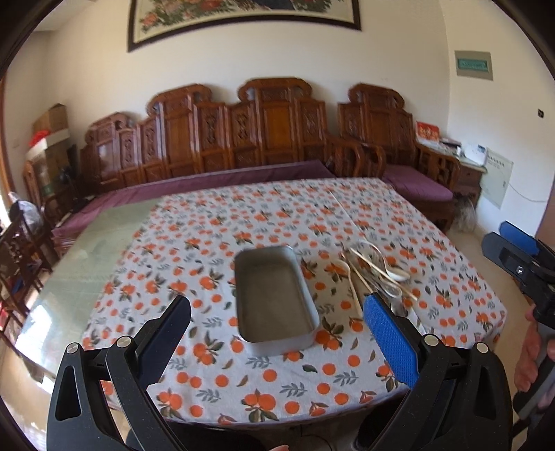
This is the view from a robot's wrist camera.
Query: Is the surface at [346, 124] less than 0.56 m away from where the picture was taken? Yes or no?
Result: No.
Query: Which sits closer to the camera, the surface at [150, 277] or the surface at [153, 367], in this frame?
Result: The surface at [153, 367].
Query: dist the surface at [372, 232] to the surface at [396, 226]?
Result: Approximately 0.099 m.
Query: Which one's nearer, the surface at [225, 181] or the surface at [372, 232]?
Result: The surface at [372, 232].
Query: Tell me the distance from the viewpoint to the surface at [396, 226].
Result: Approximately 0.576 m.
